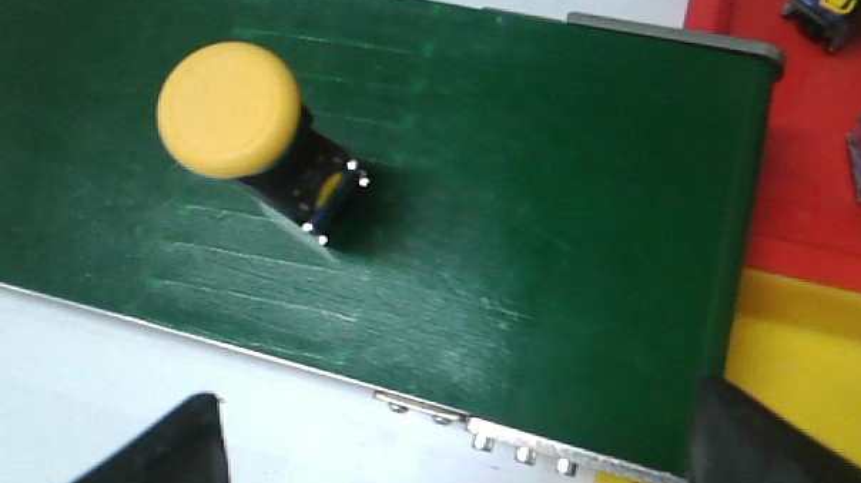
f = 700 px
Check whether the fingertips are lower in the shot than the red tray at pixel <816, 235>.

yes

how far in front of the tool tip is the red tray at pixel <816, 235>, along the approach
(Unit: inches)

7.4 inches

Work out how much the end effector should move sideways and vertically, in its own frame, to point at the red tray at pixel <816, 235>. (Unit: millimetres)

150 millimetres to the right, 29 millimetres down

